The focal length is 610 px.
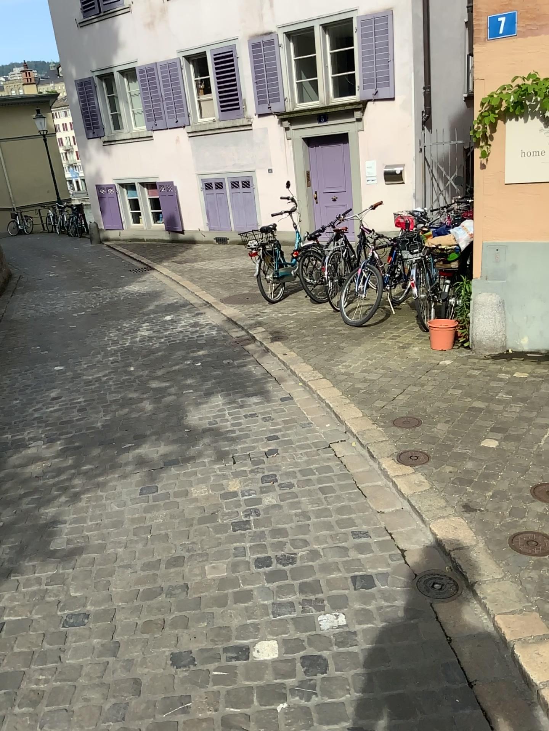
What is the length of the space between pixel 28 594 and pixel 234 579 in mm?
864

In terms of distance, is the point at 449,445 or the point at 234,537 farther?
the point at 449,445

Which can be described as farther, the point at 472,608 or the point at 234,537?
the point at 234,537

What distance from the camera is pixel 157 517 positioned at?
308 cm

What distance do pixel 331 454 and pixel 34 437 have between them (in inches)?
82.9

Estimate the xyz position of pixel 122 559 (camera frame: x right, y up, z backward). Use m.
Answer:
(-0.67, -0.91, -2.74)

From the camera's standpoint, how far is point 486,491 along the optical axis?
293 cm

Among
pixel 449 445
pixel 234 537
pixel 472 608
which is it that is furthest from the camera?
pixel 449 445

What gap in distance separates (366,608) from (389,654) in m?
0.24

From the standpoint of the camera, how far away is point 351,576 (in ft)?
8.20

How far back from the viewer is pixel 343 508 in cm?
303

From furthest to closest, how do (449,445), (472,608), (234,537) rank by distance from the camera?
(449,445) → (234,537) → (472,608)

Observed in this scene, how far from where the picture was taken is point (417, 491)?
3062 mm

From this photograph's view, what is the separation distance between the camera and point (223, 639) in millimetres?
2205

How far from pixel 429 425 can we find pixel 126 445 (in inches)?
76.2

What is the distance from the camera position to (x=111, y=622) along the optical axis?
7.70ft

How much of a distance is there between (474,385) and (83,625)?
303 cm

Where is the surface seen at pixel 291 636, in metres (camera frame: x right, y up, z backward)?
(0.07, -1.00, -2.19)

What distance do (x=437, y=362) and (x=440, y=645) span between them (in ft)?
9.82

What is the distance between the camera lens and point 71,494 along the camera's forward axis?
3389 mm

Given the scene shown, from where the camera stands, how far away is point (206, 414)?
4414 millimetres

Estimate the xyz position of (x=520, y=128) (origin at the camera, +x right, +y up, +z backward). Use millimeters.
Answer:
(1816, 1685, -4492)
